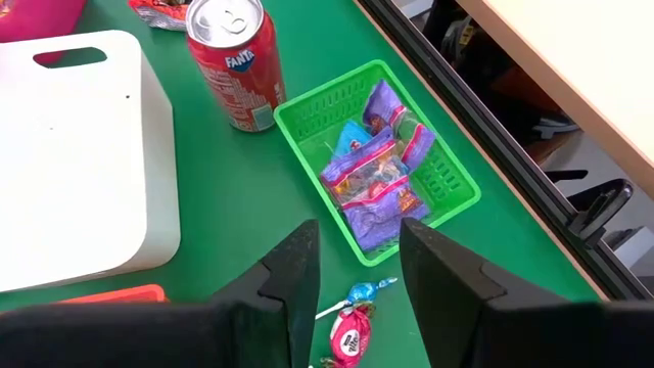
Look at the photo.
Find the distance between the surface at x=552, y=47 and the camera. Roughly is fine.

36cm

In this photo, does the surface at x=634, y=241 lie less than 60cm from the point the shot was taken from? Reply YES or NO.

NO

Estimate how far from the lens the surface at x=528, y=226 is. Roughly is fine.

31cm

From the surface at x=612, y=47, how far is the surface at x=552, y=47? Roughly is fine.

7cm

